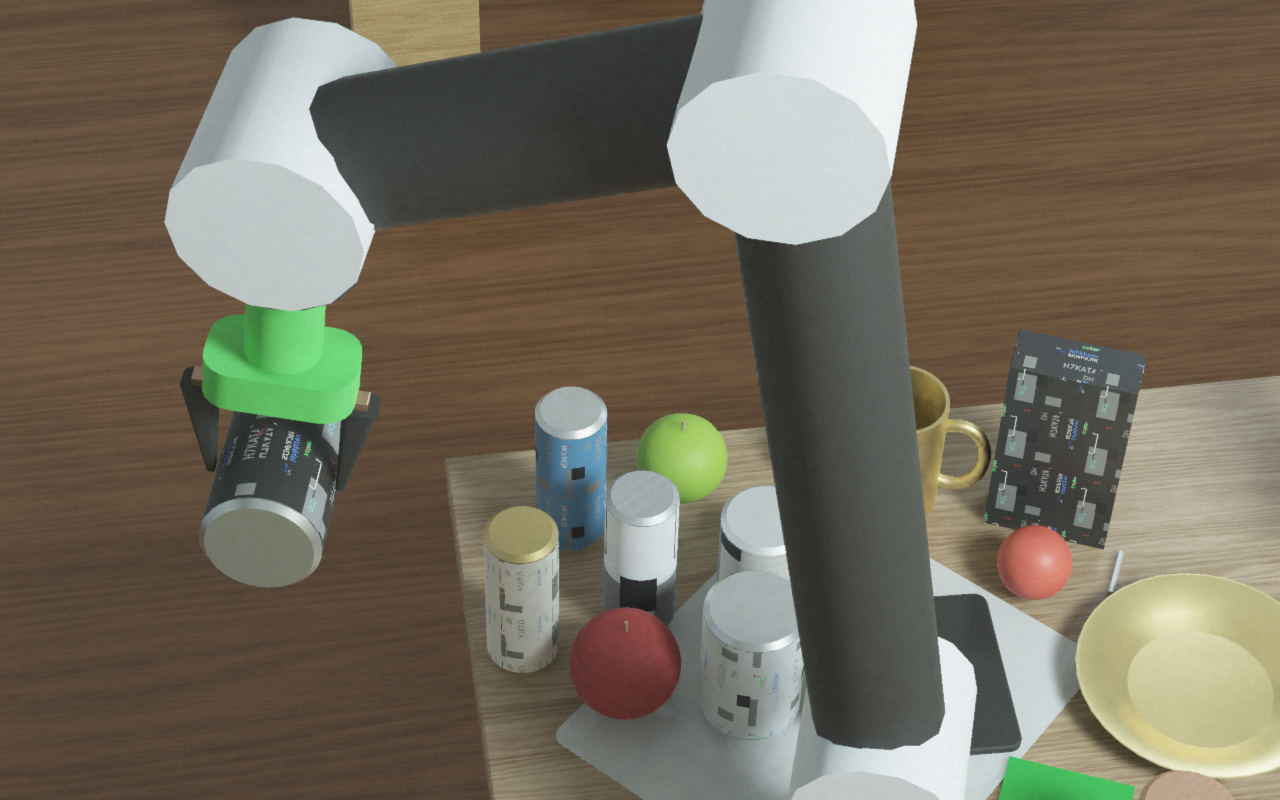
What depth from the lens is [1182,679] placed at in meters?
1.987

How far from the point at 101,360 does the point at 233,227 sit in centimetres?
165.5

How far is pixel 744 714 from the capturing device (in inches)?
75.59

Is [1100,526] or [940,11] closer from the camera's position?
[1100,526]

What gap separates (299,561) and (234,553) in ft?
0.128

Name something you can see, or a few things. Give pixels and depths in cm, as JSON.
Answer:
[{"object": "ball", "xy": [1034, 562], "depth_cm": 200.1}]

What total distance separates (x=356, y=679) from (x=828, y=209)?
151.7 centimetres

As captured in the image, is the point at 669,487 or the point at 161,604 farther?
the point at 161,604

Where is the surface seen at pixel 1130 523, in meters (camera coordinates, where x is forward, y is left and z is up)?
(2.096, -0.380, -0.096)

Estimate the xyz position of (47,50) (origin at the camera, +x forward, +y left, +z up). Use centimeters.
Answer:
(341.7, 74.9, 44.2)

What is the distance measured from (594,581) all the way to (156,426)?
1.063 meters

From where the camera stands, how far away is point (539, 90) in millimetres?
1367

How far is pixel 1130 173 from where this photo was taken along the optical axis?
329.7cm

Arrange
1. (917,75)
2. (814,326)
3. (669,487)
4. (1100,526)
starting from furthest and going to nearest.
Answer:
(917,75) > (1100,526) > (669,487) > (814,326)

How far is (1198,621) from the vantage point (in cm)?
202.1

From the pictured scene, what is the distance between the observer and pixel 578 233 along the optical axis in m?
3.205

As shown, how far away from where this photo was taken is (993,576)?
6.747 feet

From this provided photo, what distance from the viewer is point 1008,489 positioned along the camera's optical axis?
2.058 m
